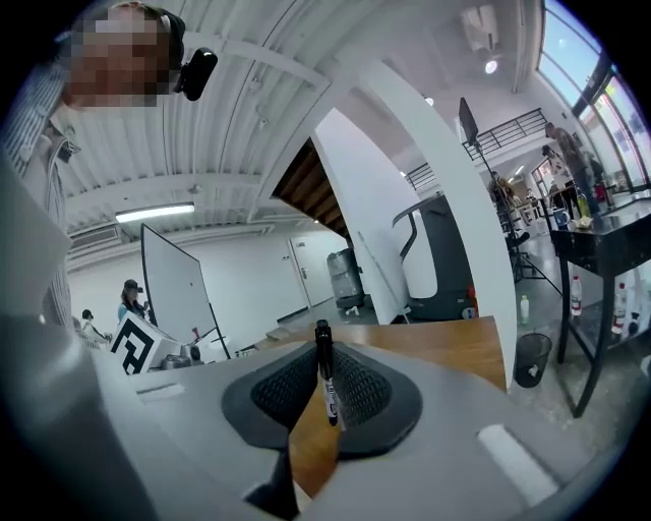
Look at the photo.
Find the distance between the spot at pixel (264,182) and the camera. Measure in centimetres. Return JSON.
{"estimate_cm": 199}
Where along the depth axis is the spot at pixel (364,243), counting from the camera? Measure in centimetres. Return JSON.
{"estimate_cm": 130}
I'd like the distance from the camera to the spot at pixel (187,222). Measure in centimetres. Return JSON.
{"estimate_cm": 228}
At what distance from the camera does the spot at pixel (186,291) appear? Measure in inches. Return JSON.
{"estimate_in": 43}
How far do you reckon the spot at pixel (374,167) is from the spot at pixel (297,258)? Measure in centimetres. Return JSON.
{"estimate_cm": 262}
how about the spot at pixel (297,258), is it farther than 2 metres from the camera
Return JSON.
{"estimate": true}
